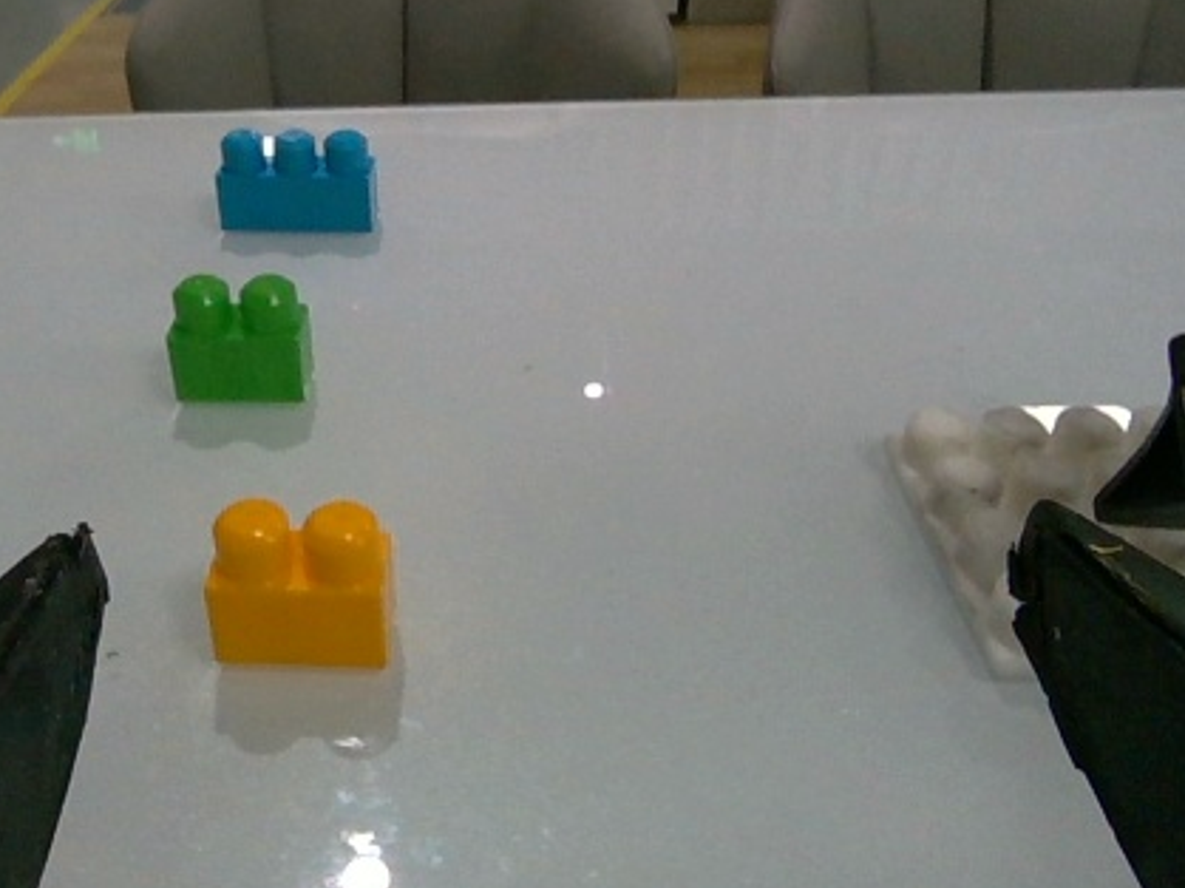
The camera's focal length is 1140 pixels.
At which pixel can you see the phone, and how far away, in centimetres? I don't see a phone.
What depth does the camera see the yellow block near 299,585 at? About 39.3 cm.
